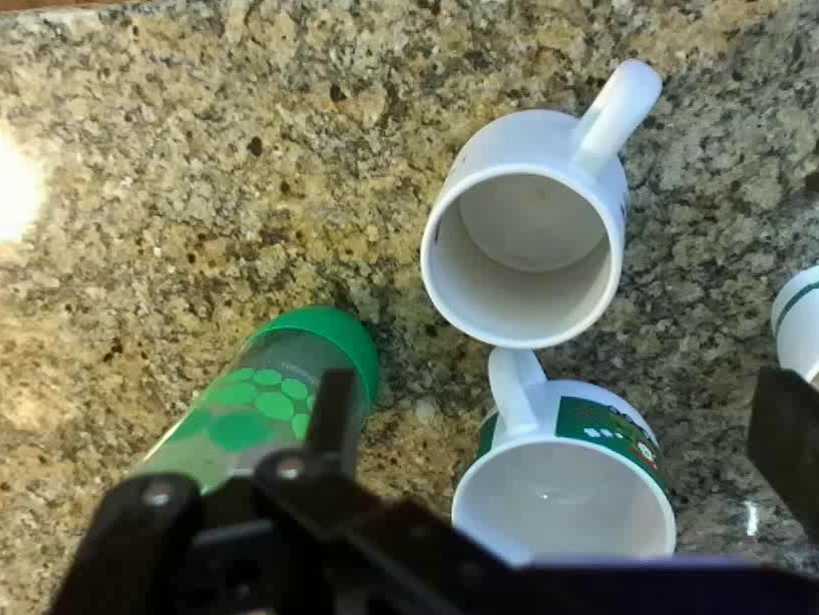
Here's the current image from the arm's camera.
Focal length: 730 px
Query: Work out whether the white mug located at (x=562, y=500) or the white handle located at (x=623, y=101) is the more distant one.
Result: The white mug.
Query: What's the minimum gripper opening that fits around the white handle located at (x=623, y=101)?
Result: About 2.1 cm.
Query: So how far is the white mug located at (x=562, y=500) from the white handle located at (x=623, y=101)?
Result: About 26.6 cm.
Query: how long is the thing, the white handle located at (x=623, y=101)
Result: About 5.1 cm.
